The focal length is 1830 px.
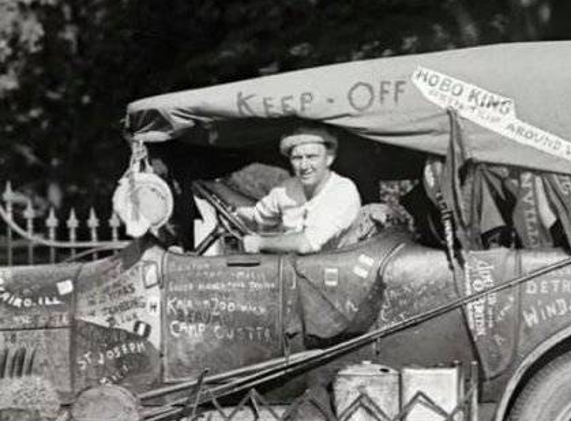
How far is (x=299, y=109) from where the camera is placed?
8199mm

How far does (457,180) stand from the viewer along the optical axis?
8049mm

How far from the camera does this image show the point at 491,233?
27.2 feet

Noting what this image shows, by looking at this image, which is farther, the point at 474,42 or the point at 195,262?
the point at 474,42

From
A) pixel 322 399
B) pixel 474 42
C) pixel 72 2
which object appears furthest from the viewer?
pixel 72 2

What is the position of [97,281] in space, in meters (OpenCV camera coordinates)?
(-0.85, 0.32, 8.29)

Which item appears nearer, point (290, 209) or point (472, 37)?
point (290, 209)

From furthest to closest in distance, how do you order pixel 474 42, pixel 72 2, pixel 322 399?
pixel 72 2, pixel 474 42, pixel 322 399

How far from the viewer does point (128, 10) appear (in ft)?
85.8

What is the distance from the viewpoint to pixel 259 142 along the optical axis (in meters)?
8.99

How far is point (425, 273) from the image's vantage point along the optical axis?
26.3 ft

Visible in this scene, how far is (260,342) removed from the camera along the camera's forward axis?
8098mm

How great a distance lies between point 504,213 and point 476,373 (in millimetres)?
802

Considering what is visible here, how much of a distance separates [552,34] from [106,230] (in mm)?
6470

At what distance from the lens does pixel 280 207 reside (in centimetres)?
887

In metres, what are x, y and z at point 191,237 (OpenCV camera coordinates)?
(-0.47, 0.14, 9.23)

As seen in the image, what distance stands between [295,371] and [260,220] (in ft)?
3.85

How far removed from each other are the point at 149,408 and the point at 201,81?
1770 cm

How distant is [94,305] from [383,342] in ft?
4.33

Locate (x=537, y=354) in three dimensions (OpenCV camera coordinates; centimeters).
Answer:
(106, 61, 773)

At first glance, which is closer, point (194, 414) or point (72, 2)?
point (194, 414)

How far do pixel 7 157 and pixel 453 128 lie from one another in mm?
24398

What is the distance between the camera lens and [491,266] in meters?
7.96
